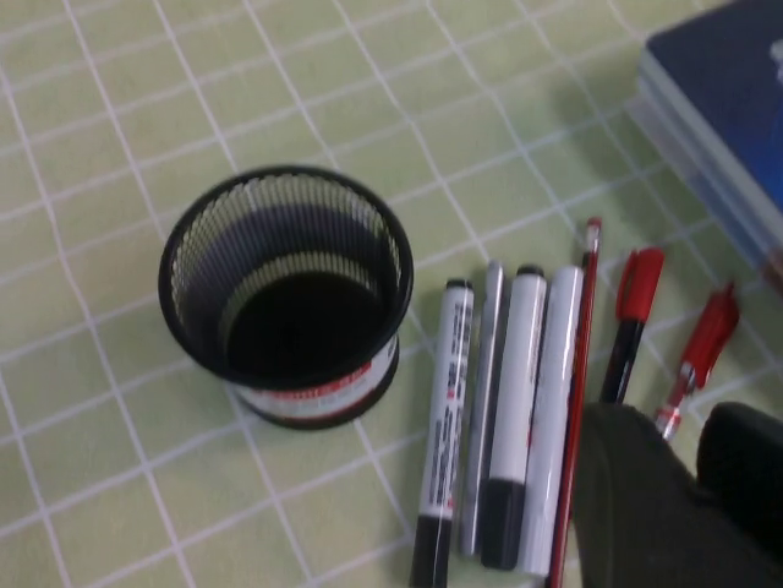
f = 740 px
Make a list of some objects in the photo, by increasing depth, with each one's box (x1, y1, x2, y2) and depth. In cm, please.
1. white marker: [410, 281, 473, 588]; 31.2 cm
2. white marker: [481, 266, 547, 570]; 31.8 cm
3. white marker: [518, 266, 584, 577]; 33.0 cm
4. silver pen: [459, 261, 505, 556]; 34.0 cm
5. black mesh pen holder: [159, 167, 414, 429]; 34.9 cm
6. red pen: [656, 283, 740, 440]; 34.9 cm
7. dark blue book: [641, 0, 783, 213]; 34.9 cm
8. red pen: [601, 249, 664, 403]; 35.7 cm

